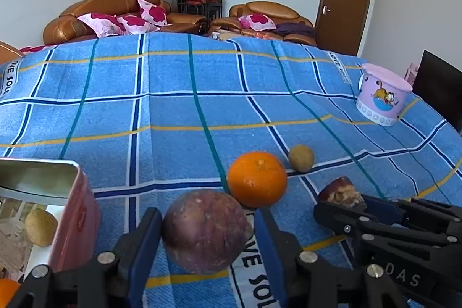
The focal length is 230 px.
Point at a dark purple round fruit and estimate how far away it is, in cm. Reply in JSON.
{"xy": [207, 229], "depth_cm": 10.5}
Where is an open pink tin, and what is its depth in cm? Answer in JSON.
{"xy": [78, 197], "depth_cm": 12.1}
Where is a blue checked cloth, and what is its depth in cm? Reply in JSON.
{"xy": [175, 105], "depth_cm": 28.2}
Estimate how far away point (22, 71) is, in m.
0.270
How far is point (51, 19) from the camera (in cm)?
171.4
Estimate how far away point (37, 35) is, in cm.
164.9
